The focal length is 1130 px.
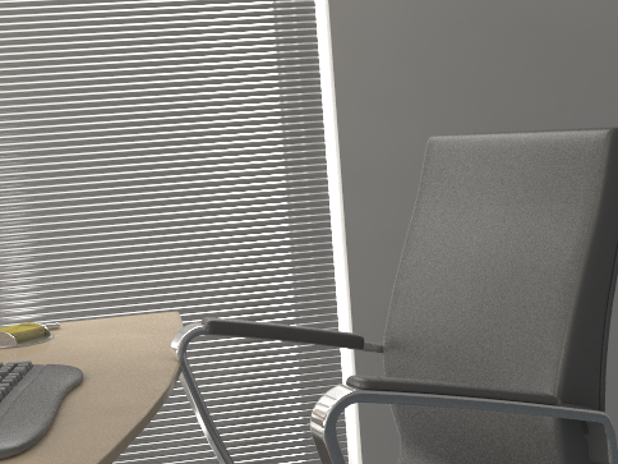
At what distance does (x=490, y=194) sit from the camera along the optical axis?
170 centimetres

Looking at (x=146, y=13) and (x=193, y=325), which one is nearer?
(x=193, y=325)

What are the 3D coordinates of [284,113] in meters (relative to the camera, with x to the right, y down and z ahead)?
(-0.07, -0.33, 3.13)

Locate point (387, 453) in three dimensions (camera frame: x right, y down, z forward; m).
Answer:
(0.22, 0.61, 3.19)

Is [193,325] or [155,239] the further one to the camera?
[155,239]

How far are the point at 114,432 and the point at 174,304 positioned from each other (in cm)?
176

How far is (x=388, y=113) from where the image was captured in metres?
3.12

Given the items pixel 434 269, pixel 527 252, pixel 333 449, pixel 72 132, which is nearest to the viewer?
pixel 333 449

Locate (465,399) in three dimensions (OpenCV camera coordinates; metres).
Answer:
(0.18, 0.19, 1.34)

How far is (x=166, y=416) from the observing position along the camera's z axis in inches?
124

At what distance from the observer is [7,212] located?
3.03m

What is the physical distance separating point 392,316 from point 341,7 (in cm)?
141

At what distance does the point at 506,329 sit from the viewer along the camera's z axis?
1581mm

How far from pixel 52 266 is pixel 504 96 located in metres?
1.33

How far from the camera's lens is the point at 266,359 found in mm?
3181

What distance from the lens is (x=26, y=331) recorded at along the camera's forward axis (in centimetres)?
202

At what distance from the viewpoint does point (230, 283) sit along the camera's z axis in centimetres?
315

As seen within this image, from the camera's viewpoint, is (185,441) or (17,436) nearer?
(17,436)

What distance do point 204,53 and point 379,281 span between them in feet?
2.60

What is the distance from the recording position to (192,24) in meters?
3.07

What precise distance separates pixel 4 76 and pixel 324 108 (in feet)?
2.92

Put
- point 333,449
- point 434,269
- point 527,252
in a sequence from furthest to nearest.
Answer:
point 434,269 → point 527,252 → point 333,449

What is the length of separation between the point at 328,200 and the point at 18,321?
90 cm
